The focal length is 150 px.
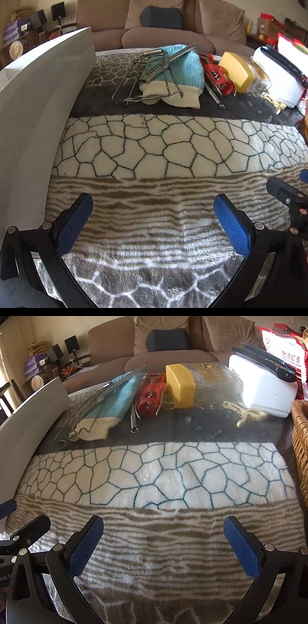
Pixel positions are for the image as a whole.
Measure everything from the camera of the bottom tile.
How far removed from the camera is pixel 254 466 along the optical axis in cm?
14.4

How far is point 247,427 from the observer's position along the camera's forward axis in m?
0.19

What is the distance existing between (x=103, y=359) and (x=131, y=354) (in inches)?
12.55

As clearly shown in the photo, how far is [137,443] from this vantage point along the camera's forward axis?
0.658 ft

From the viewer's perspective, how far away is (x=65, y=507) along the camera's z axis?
0.501 ft

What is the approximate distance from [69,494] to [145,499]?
4.07 inches

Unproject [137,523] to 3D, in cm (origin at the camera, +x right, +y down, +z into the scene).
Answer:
(-1.6, 4.9, 13.0)

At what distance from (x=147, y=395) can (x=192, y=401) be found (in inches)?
3.29

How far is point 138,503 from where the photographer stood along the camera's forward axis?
143mm

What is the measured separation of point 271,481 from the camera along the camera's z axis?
12.8 cm

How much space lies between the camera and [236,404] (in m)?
0.23

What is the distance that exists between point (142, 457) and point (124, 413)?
0.344 feet

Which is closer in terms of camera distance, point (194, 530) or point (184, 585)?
point (184, 585)

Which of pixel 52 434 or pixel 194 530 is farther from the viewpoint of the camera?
pixel 52 434

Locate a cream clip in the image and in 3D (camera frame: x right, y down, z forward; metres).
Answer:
[245,414], at (0.149, -0.093, 0.195)

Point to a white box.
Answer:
[264, 387]

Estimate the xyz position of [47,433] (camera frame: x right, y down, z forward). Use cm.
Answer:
(-28.7, -9.9, 30.3)

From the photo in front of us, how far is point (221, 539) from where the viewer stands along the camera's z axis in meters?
0.11

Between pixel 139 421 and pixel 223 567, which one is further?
pixel 139 421
